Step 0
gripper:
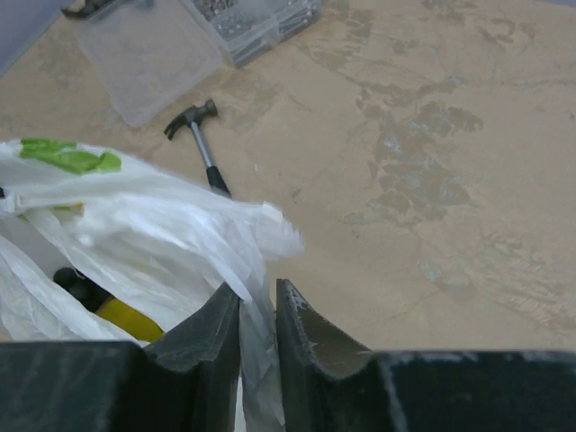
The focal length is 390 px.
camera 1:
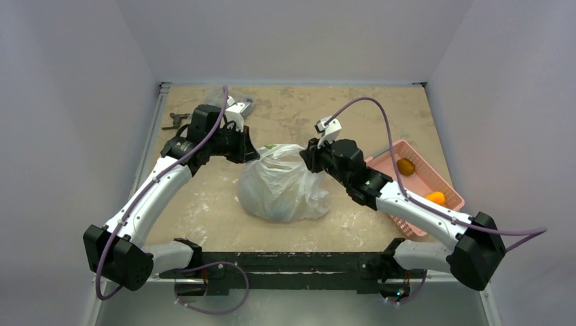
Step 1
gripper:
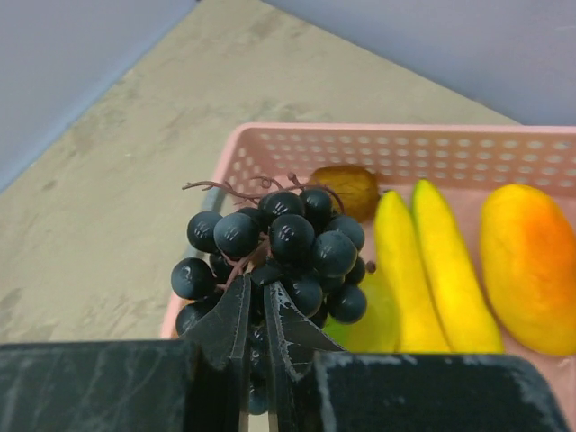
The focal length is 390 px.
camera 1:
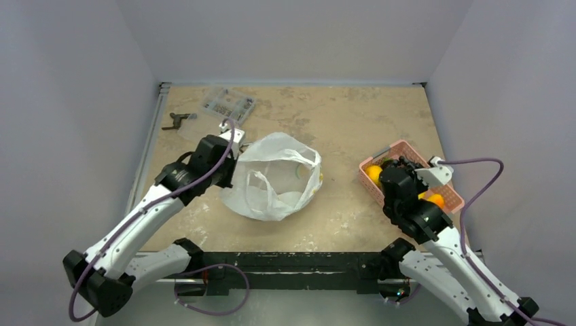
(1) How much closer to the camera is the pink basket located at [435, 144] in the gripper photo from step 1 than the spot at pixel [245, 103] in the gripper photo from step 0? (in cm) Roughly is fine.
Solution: 14 cm
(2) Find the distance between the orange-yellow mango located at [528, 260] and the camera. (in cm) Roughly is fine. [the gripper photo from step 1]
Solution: 26 cm
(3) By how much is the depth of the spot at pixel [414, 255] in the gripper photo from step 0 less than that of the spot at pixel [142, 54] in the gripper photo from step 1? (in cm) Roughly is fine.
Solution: 26 cm
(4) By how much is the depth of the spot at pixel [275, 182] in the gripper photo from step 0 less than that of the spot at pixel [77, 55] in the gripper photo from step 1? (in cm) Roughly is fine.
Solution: 16 cm
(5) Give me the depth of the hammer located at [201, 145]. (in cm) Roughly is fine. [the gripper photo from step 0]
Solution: 42 cm
